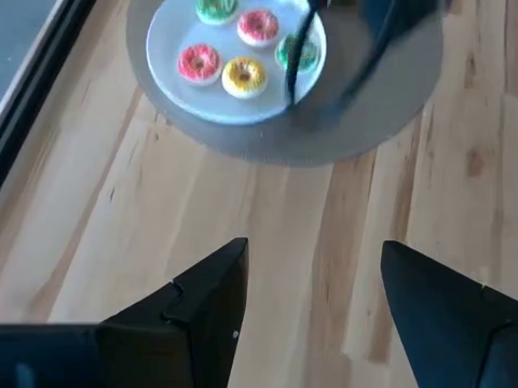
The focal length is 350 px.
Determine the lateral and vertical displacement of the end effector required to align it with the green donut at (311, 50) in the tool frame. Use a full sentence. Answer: The alignment correction needed for the green donut at (311, 50) in gripper coordinates is 1.2 cm to the right and 7.9 cm up.
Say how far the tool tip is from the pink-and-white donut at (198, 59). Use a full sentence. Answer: The pink-and-white donut at (198, 59) is located 34.8 cm from the end effector's fingertips.
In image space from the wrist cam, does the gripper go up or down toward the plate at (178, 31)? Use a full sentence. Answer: In the wrist camera frame, the gripper points at the plate at (178, 31) by going up.
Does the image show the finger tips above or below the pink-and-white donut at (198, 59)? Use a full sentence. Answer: The finger tips appear below the pink-and-white donut at (198, 59) in the image.
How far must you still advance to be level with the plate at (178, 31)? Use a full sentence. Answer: Along the gripper's pointing direction, the plate at (178, 31) lies ahead of the fingertips by 35.8 cm.
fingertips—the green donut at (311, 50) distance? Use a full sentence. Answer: The green donut at (311, 50) sits 34.7 cm from the gripper's fingertips.
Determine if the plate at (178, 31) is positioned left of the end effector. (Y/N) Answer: Y
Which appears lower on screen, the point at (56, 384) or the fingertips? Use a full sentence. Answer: The point at (56, 384) is lower in the picture.
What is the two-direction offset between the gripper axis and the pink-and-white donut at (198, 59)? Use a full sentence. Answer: The sideways and vertical offset from the gripper's axis to the pink-and-white donut at (198, 59) is 11.5 cm to the left and 6.8 cm up.
